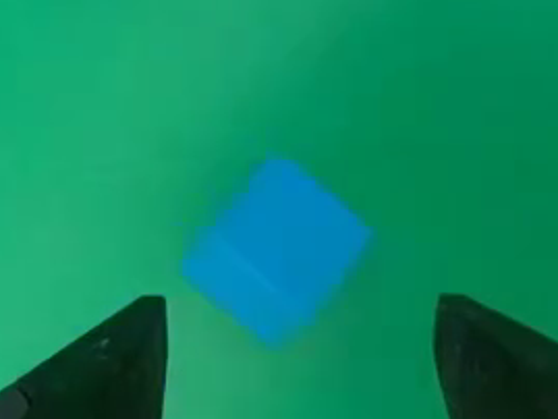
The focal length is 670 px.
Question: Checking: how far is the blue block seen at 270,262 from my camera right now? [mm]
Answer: 151 mm from the camera.

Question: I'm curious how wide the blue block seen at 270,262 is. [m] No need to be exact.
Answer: Somewhere near 0.04 m.

